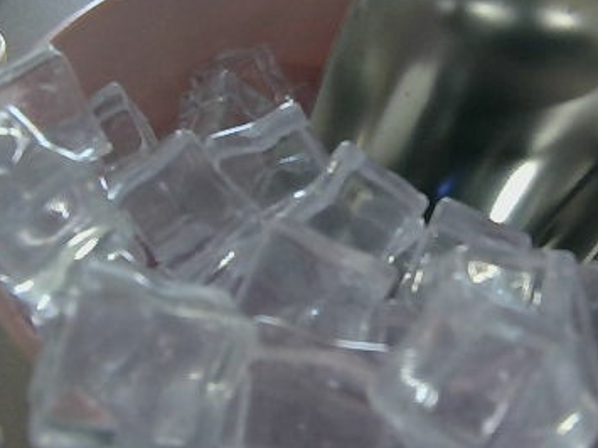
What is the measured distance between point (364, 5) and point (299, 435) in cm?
13.1

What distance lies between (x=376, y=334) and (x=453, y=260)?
0.98 inches

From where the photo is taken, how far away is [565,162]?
19.3 cm

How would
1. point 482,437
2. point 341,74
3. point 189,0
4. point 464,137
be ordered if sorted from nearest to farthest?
point 482,437 → point 464,137 → point 341,74 → point 189,0

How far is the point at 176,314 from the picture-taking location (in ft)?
0.45

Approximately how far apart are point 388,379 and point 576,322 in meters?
0.05

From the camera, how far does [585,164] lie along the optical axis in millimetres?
192

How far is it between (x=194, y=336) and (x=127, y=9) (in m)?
0.14

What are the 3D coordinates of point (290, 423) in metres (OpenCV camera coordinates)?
(-0.001, 0.033, 0.133)

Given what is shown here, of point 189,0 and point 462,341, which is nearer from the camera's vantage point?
point 462,341

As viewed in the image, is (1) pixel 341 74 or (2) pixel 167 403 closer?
(2) pixel 167 403

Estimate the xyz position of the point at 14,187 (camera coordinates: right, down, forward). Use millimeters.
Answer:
(-62, -8, 173)

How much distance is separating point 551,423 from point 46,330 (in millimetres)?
88

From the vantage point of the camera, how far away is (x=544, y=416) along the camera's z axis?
12.8cm

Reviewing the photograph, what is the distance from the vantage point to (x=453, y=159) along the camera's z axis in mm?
199

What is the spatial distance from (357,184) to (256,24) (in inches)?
4.12

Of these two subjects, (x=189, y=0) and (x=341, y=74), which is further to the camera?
(x=189, y=0)

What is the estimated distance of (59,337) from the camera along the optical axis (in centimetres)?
13.2

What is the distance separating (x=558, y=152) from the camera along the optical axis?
19.3 cm

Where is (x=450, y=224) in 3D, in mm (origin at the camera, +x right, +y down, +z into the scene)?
(37, 0, 188)

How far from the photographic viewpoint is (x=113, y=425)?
0.13 metres

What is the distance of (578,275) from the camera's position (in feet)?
0.57

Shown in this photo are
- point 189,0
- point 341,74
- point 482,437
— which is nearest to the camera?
point 482,437
